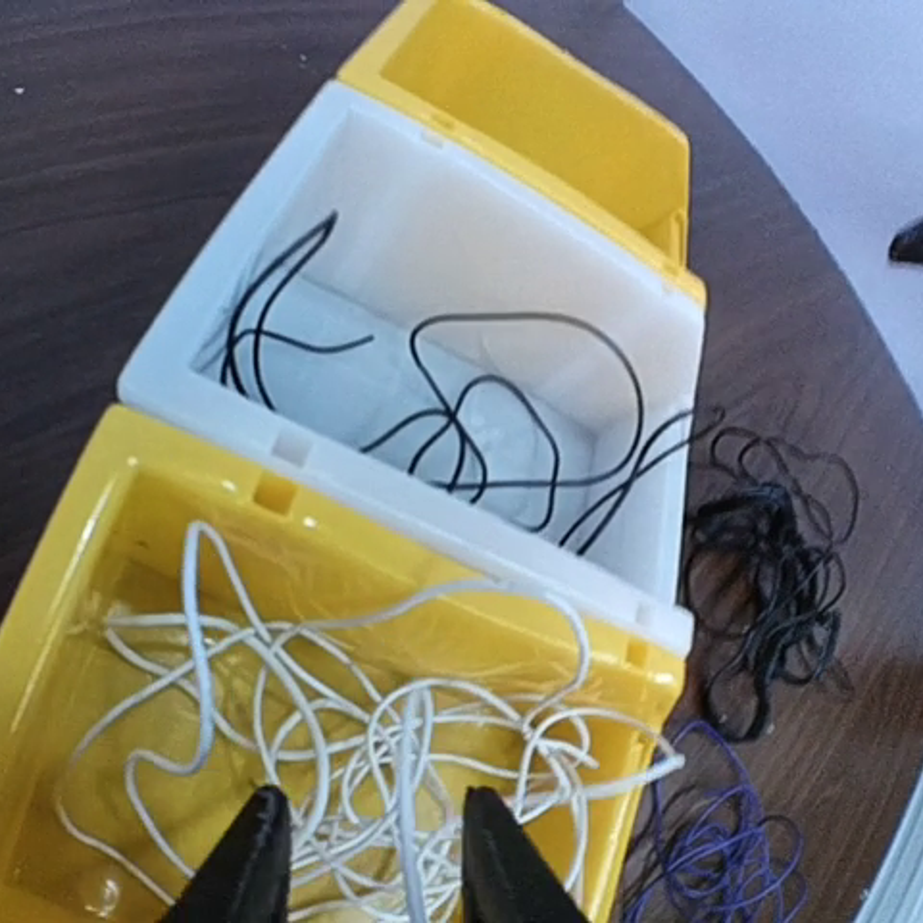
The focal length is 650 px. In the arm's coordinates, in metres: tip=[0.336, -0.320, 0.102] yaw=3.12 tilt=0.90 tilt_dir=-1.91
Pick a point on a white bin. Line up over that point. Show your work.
White bin: at (393, 510)
Going straight down, the gripper lands at: (262, 785)
Gap right in the picture ≈ 0.007 m
Gap up in the picture ≈ 0.056 m
Picture right, in the arm's axes = (cos(yaw), sin(yaw)) = (cos(3.12), sin(3.12)) = (-1.000, 0.022)
Picture up, in the arm's axes = (-sin(yaw), cos(yaw)) = (-0.022, -1.000)
Move = gap right · picture right + gap up · picture up = 0.007 · (-1.000, 0.022) + 0.056 · (-0.022, -1.000) = (-0.008, -0.056) m
New position = tip + move = (0.336, -0.320) + (-0.008, -0.056) = (0.328, -0.376) m
Distance to move = √((-0.008)² + (-0.056)²) = 0.057 m
Lined up already (within 0.02 m)? 0.057 ≥ 0.02, so no
